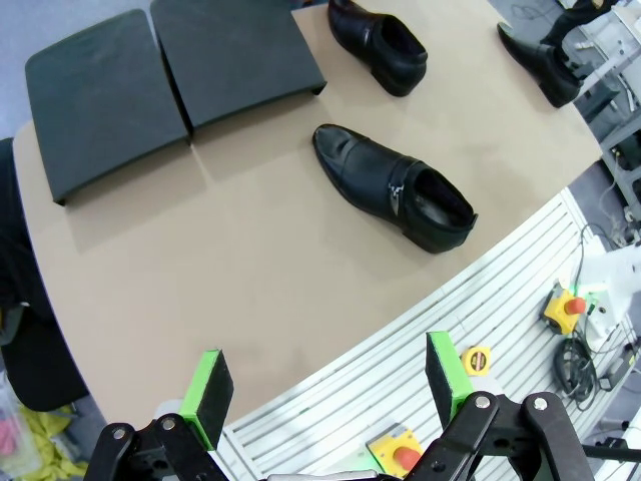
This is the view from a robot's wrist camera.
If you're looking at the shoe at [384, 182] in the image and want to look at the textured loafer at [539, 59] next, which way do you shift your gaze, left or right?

right

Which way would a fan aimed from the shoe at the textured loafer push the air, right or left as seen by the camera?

right

